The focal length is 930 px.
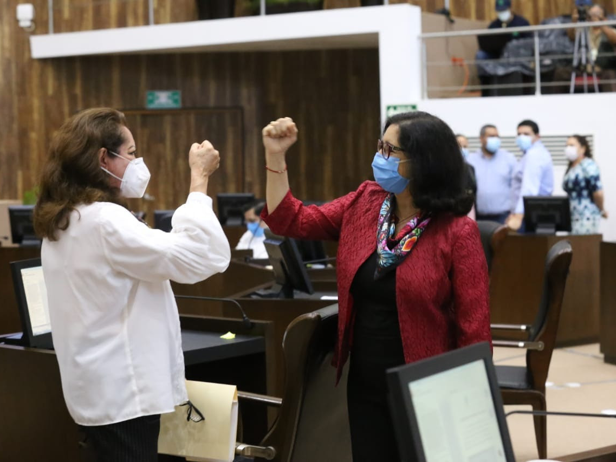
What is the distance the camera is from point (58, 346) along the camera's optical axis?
7.09ft

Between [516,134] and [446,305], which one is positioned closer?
[446,305]

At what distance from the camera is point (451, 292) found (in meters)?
2.09

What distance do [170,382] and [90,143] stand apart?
577mm

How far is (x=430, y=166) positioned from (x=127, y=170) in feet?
2.31

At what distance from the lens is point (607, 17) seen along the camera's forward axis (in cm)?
1008

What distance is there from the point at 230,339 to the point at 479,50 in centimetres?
800

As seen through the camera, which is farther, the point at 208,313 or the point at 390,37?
the point at 390,37

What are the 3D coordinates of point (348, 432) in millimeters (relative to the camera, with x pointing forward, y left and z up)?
(2412, -104, -522)

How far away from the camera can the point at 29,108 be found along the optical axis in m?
12.4

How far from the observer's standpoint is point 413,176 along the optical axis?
2098 millimetres

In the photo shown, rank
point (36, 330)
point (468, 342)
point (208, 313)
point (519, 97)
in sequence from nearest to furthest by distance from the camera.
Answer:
point (468, 342), point (36, 330), point (208, 313), point (519, 97)

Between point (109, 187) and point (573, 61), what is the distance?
800cm

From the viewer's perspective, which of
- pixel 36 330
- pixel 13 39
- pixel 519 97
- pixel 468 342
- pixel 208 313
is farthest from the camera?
pixel 13 39

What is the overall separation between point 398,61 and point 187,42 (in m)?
2.49

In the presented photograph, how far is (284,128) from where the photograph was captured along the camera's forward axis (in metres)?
2.21

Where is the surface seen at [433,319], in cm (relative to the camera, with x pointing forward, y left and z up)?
(206, -28, -20)

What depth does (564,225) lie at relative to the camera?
660 cm

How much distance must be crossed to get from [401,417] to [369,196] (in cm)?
111

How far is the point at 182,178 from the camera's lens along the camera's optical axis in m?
12.4

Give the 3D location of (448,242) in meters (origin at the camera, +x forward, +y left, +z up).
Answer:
(2.07, -0.31, -0.03)

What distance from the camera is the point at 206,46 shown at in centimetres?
1044

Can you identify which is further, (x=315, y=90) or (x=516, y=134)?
(x=315, y=90)
